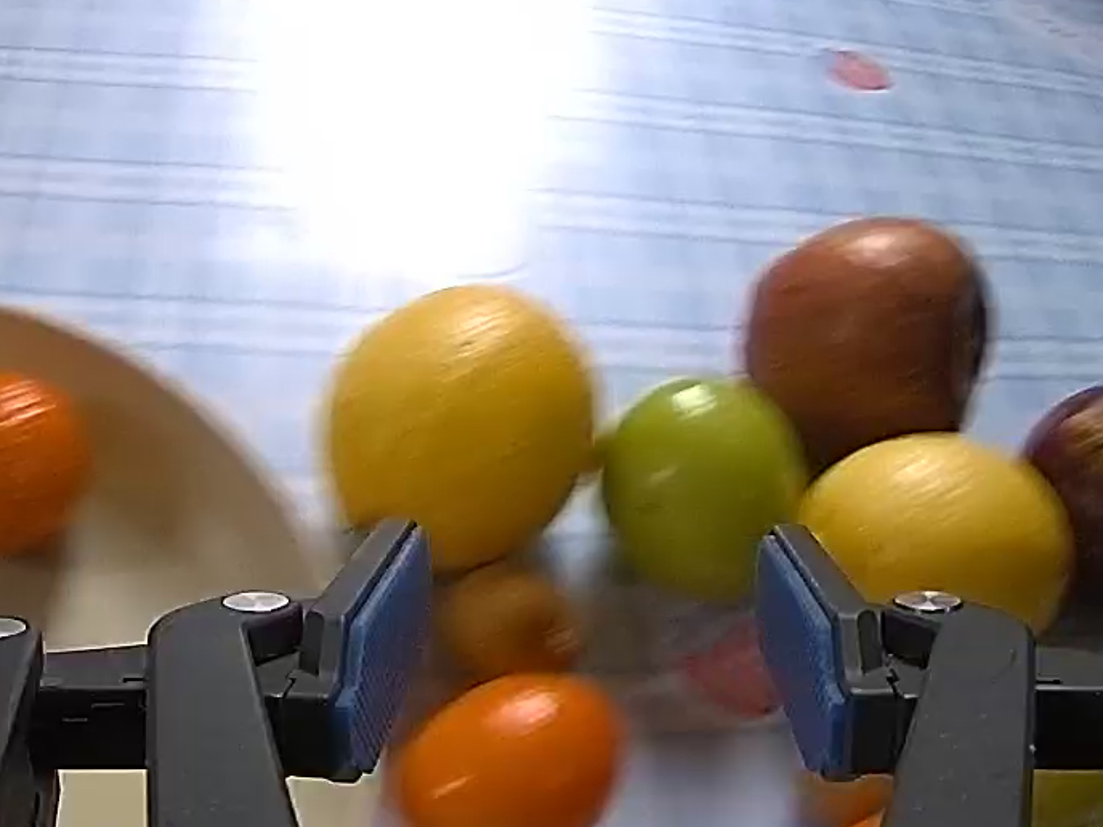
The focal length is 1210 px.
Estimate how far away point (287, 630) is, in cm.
10.5
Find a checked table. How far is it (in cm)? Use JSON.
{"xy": [452, 79], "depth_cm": 38.8}
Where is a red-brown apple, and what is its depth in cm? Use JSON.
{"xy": [864, 311], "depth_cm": 27.5}
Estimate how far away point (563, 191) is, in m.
0.362
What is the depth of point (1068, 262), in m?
0.398
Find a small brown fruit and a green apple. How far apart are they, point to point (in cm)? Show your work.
Small brown fruit: pixel (509, 619), depth ≈ 23.1 cm
Green apple: pixel (701, 483), depth ≈ 24.6 cm
Difference across the image ≈ 4.6 cm
Depth difference = 24.6 − 23.1 = 1.5 cm
Straight-line distance = √(difference across the image² + depth difference²) = √(4.6² + 1.5²) = 4.8 cm
